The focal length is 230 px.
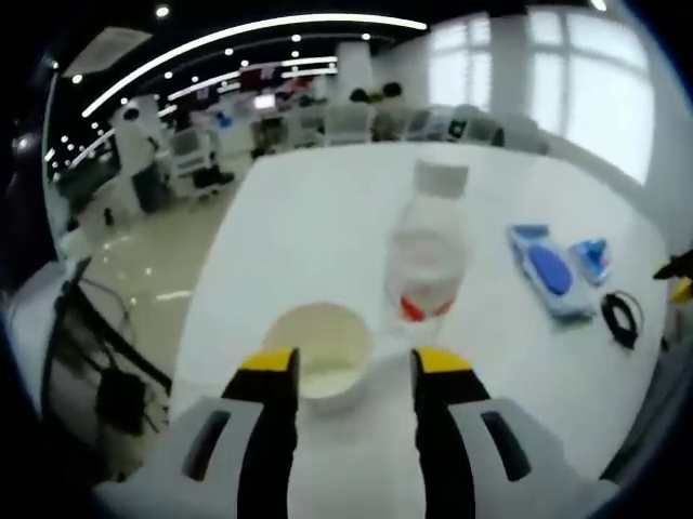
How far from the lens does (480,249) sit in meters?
0.328

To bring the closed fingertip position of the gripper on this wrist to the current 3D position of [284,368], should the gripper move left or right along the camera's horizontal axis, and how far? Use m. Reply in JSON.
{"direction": "left", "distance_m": 0.026}

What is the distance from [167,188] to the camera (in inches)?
94.14

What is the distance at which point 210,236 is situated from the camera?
73.80 inches

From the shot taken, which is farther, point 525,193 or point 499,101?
point 499,101

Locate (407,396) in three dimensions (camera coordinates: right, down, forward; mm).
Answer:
(47, 123, 170)

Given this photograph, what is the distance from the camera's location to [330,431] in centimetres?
14.7

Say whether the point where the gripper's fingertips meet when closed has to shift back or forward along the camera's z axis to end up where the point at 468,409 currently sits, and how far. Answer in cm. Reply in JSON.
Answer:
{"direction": "back", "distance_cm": 6.8}

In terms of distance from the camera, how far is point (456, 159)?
74.6cm

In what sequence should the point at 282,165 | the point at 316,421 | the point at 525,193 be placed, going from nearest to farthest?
the point at 316,421, the point at 525,193, the point at 282,165

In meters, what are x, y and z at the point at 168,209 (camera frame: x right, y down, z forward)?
(-2.726, -0.679, 2.517)

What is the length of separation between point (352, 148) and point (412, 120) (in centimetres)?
180.2

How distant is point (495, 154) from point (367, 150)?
669mm

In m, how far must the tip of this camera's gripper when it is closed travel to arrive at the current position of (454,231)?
0.089

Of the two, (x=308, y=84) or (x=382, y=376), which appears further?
(x=308, y=84)

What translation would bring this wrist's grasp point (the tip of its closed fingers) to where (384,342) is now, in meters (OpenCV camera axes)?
(0.033, 0.036, 0.093)

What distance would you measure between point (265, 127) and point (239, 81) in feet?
4.740

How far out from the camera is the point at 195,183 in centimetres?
236.7

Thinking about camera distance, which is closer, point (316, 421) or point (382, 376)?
point (316, 421)

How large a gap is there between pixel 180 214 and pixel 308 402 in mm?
3146

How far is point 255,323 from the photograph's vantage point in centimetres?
23.5

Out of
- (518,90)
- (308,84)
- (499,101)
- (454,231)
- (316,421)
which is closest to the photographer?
(454,231)

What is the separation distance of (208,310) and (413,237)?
26.3 cm

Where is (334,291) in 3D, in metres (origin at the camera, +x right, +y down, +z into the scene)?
(-0.024, 0.043, 0.274)

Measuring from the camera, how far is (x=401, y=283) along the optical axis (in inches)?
5.79

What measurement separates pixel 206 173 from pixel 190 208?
0.509 m

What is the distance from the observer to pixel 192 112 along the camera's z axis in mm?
2131
